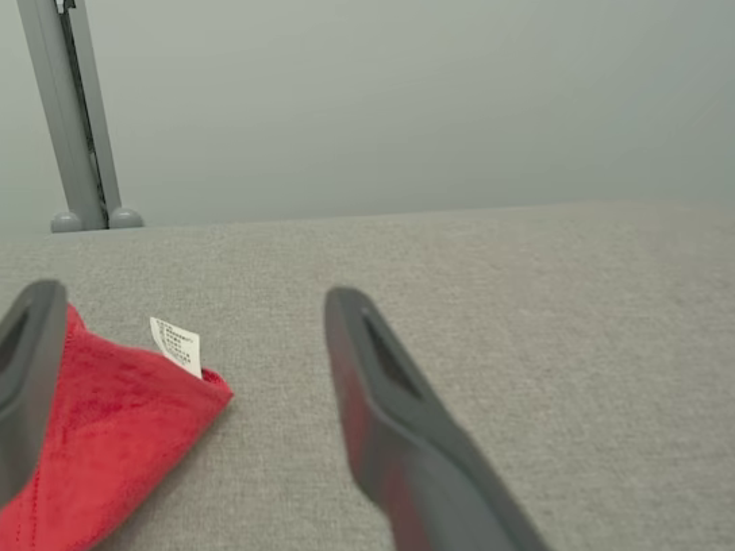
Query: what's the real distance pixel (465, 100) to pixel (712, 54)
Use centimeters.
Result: 22.7 centimeters.
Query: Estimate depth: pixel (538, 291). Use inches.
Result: 15.0 inches.
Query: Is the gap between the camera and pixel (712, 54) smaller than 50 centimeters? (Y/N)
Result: N.
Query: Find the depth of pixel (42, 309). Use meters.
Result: 0.088 meters.
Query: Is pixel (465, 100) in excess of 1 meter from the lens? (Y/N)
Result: N.
